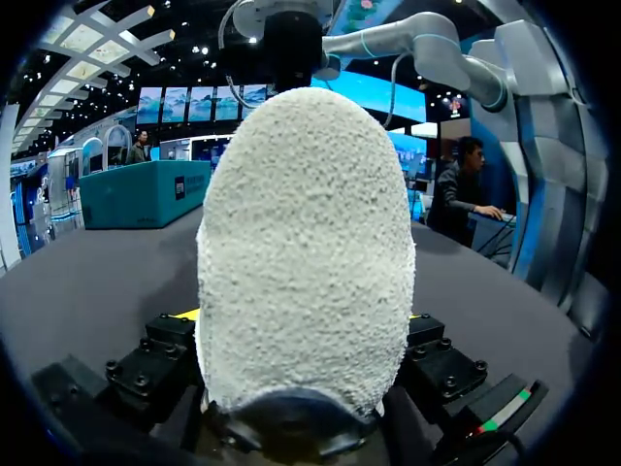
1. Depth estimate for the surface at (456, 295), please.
Roughly 17 centimetres.
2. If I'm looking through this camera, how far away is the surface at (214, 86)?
That's 382 centimetres.
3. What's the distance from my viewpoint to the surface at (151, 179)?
I'd estimate 32 centimetres.
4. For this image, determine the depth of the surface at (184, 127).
402 centimetres.
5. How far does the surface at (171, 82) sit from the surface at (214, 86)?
I'd say 131 centimetres.
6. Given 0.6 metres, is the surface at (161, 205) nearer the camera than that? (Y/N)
Y
